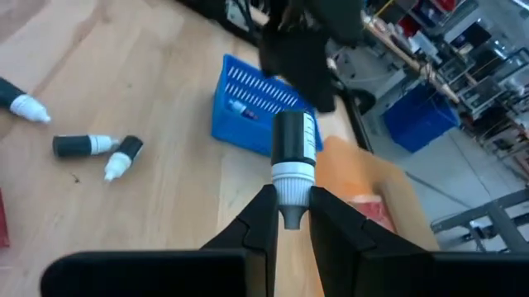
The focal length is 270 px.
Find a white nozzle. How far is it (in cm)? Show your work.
Pixel: (26, 107)
Opposite edges: (27, 119), (37, 99)
Span in pixels = sqrt((37 - 27)**2 + (119 - 99)**2) = 22 px
True span ~ 1.7 cm
Distance from the camera = focal length * true span / span in pixels = 270 * 1.7 / 22 = 20.9 cm
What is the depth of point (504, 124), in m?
4.555
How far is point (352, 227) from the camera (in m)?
0.069
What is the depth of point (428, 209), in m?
2.548
